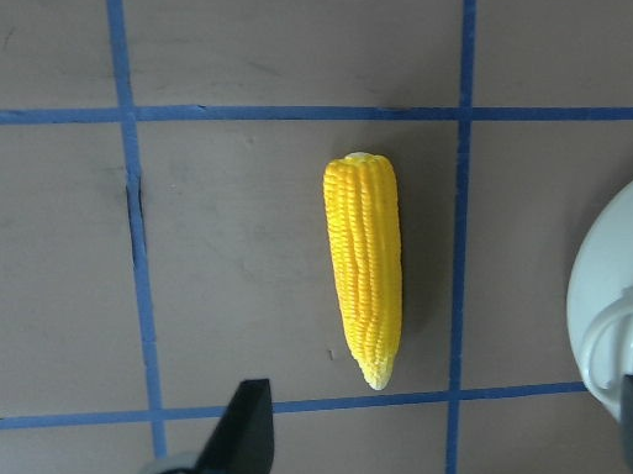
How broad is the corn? 48 mm
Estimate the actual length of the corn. 183 mm
